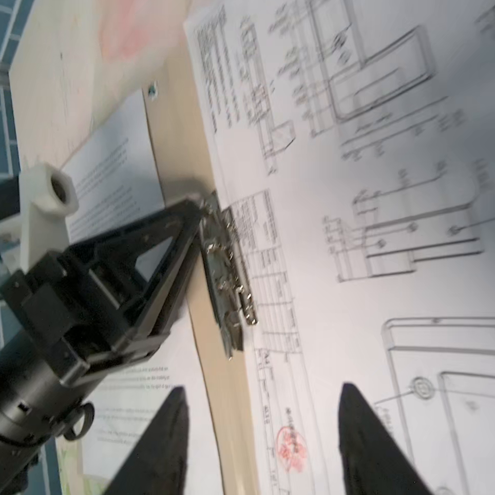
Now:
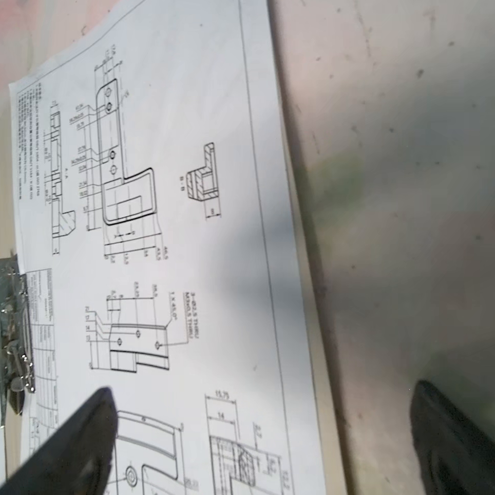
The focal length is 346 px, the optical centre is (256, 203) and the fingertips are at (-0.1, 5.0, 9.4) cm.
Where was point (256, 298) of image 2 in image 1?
out of view
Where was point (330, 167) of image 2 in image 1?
out of view
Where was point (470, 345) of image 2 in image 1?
out of view
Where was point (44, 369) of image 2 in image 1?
[273, 295]
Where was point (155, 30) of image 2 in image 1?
out of view
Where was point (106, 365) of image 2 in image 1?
[363, 273]
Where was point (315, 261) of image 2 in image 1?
out of view
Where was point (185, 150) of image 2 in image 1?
out of view
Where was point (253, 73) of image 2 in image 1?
out of view
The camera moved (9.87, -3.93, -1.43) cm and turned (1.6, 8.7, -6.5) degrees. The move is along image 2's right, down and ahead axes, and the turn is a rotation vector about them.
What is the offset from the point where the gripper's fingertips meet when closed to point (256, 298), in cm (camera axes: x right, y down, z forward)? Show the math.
Match in image 1: out of view, so can't triangulate
Estimated depth ~ 12.7 cm
Right of the camera ~ 0.0 cm
Down from the camera ~ 3.3 cm
Offset = (right, down, depth) - fingertips = (0.0, 3.3, 12.7) - (-0.1, 5.0, 9.4) = (0.1, -1.7, 3.3) cm
If I closed now, would that point be between the fingertips? no
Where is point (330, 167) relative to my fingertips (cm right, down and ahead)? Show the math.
Match in image 1: out of view, so can't triangulate
Estimated depth ~ 11.3 cm
Right of the camera = (x - centre x) * depth / focal length = (330 - 256) * 11.3 / 346 = 2.4 cm
Down from the camera = (y - centre y) * depth / focal length = (167 - 203) * 11.3 / 346 = -1.2 cm
Offset = (right, down, depth) - fingertips = (2.4, -1.2, 11.3) - (-0.1, 5.0, 9.4) = (2.5, -6.2, 1.9) cm
If I closed now, would that point be between the fingertips? no
